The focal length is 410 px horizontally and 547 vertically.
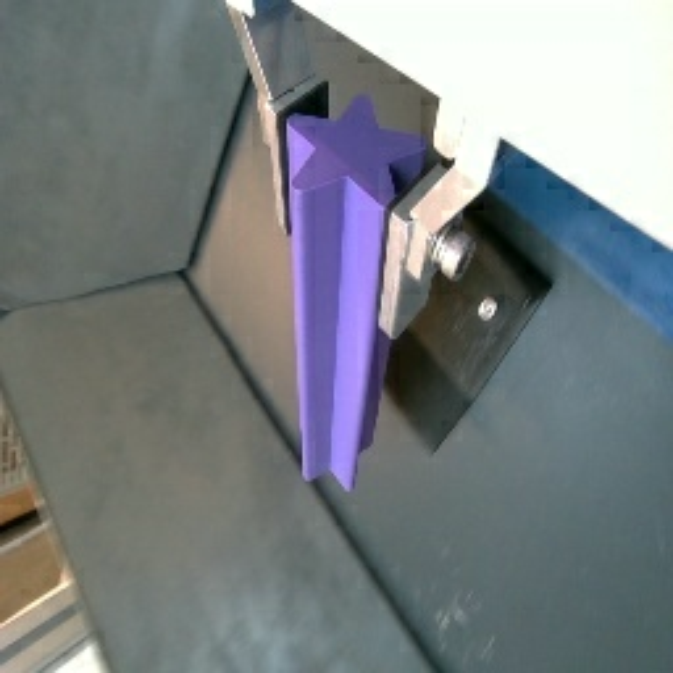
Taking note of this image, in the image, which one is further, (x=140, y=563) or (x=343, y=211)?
(x=140, y=563)

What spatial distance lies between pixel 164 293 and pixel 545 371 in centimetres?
37.8

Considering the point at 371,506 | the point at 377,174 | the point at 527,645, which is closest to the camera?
the point at 377,174

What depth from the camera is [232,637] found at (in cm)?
33.8

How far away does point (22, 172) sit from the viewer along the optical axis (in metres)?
0.402

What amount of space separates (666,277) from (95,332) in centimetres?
48.3

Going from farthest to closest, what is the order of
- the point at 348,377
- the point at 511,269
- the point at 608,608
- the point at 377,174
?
the point at 608,608, the point at 511,269, the point at 348,377, the point at 377,174

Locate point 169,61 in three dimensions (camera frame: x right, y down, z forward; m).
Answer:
(-0.142, -0.183, 0.362)

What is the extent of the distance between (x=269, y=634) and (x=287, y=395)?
15.3cm

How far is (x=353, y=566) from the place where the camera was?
0.347m

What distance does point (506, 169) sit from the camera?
0.708 ft

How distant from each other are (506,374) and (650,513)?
97 millimetres

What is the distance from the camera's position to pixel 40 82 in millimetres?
368

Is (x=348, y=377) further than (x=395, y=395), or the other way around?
(x=395, y=395)

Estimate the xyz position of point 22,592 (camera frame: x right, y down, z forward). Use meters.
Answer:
(-0.851, 0.534, 1.129)

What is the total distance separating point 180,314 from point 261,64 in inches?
13.75

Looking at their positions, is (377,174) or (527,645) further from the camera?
(527,645)

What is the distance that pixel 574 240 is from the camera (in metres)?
0.201

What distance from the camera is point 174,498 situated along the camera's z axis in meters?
0.379

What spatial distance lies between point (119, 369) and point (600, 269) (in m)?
0.422

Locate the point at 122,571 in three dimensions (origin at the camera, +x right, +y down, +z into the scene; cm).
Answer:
(-18.4, 15.7, 36.1)

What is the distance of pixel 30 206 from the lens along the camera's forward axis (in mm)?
417

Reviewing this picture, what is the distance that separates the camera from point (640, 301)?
7.41 inches
